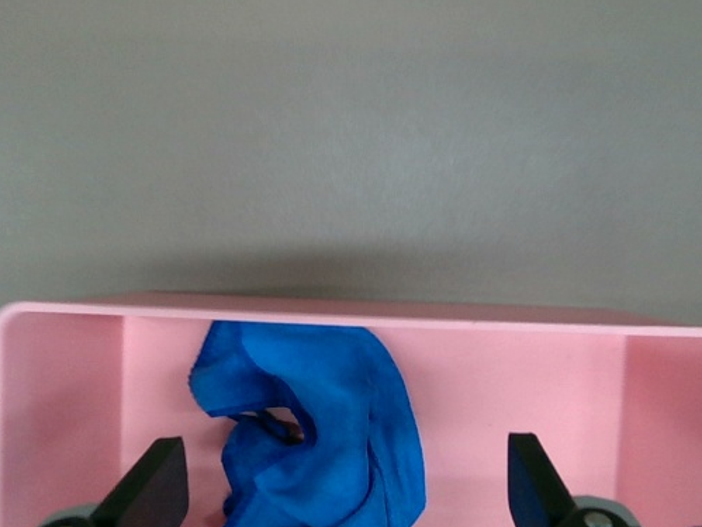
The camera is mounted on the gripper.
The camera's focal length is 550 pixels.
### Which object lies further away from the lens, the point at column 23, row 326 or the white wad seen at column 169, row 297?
White wad not visible.

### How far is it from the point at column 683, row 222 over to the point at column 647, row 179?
Roughly 35 mm.

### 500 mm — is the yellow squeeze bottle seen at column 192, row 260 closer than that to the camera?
Not found.

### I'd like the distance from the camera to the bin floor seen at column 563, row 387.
Roughly 326 mm.

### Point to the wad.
column 313, row 463

